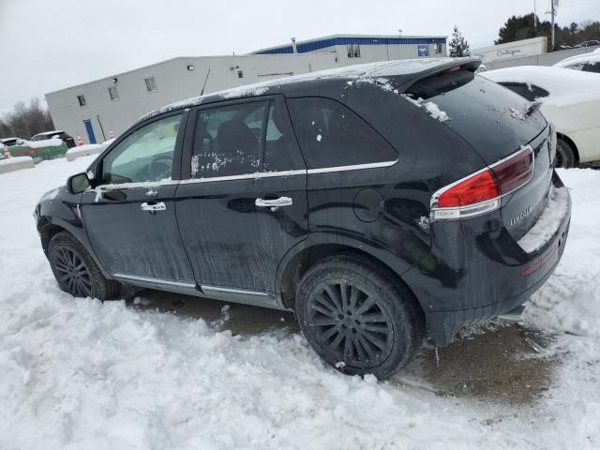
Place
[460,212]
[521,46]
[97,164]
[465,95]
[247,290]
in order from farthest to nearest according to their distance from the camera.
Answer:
[521,46]
[97,164]
[247,290]
[465,95]
[460,212]

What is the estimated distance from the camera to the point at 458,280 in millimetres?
2389

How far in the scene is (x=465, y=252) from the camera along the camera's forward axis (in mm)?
2326

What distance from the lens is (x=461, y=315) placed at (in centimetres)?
246

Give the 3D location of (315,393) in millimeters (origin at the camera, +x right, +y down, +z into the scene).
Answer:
(93, 1013, 2807)

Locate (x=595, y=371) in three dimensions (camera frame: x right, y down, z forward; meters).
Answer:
(1.69, 0.84, 2.66)

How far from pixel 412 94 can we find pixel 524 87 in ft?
16.4

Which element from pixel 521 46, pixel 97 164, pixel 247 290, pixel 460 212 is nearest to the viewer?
pixel 460 212

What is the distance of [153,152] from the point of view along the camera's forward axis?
3734 mm

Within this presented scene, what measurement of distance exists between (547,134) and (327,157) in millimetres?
1413

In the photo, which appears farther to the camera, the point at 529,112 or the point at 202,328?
the point at 202,328

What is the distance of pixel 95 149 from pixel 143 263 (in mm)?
16287

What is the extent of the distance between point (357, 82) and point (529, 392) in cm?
200

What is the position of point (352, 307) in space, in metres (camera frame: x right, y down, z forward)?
(0.32, 0.49, 2.78)

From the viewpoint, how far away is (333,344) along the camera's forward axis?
9.64ft

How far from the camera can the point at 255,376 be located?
3.02 metres

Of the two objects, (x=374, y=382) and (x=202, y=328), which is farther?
(x=202, y=328)

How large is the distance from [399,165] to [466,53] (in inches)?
2314

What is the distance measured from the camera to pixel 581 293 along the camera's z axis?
331cm

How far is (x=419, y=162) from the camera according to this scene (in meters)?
2.37

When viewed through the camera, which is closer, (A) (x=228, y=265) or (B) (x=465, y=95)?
(B) (x=465, y=95)

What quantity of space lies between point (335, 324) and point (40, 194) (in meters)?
10.3

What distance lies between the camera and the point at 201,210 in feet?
10.5
